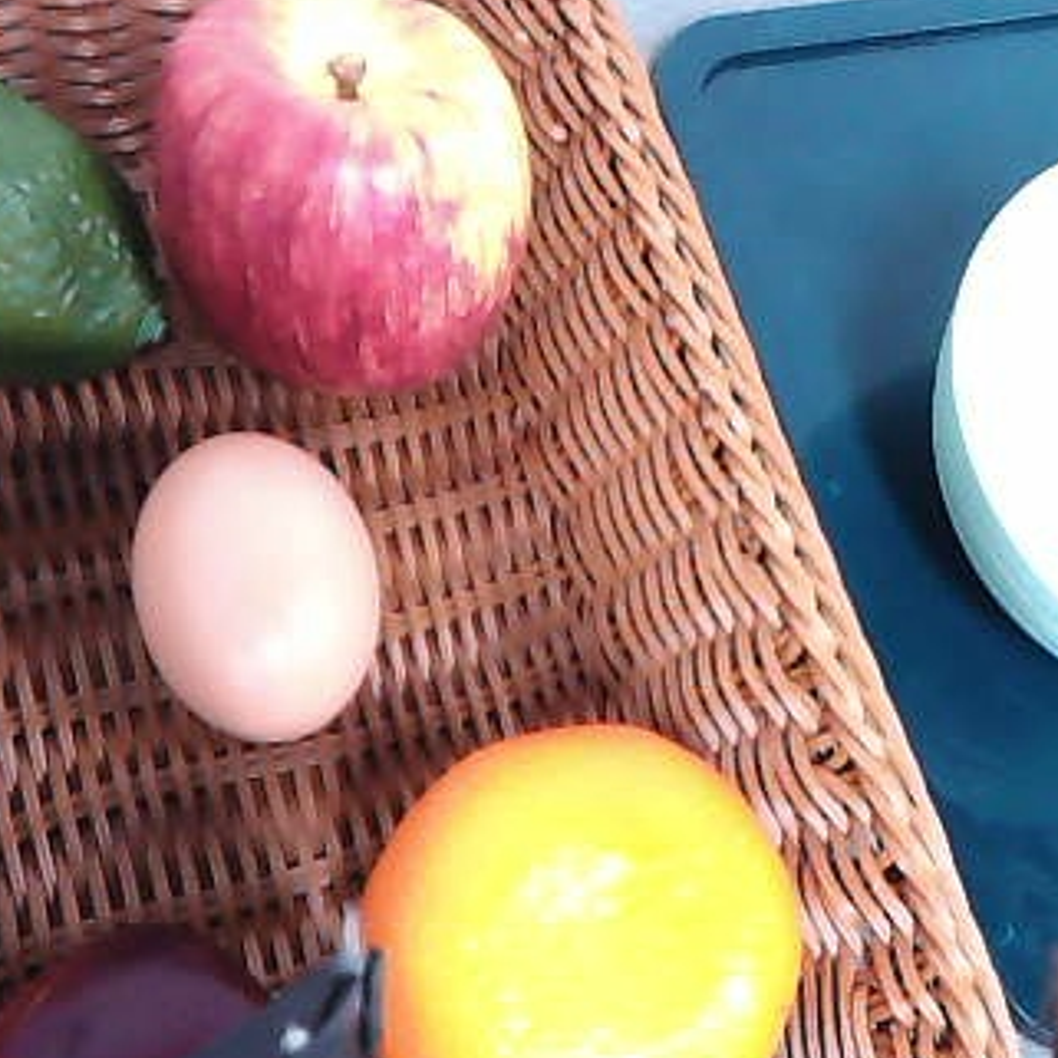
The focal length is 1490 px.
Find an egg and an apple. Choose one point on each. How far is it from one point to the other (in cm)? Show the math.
Egg: at (252, 585), depth ~ 26.8 cm
Apple: at (341, 176), depth ~ 26.4 cm
Offset across the image ~ 7.4 cm
Depth offset = 26.8 - 26.4 = 0.4 cm
Total distance = sqrt(offset across the image**2 + depth offset**2) = sqrt(7.4**2 + 0.4**2) = 7.4 cm
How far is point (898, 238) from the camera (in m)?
0.394
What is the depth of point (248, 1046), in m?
0.106
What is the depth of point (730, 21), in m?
0.394
